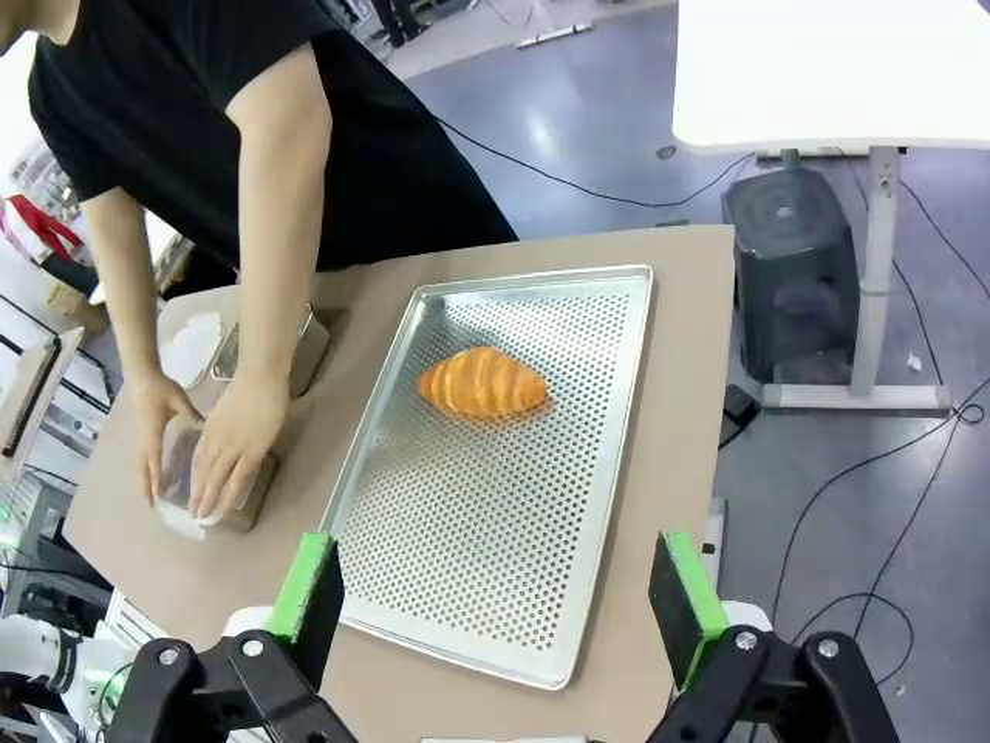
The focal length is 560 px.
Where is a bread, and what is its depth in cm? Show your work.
Location: (481, 383)
Endpoints: (484, 345), (484, 420)
Size in the image = 420 - 345 = 75 px
True size ~ 7.2 cm
Distance = focal length * true size / size in the image = 560 * 7.2 / 75 = 53.8 cm
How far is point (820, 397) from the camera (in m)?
1.236
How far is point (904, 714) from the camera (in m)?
0.813
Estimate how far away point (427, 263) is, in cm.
73.3
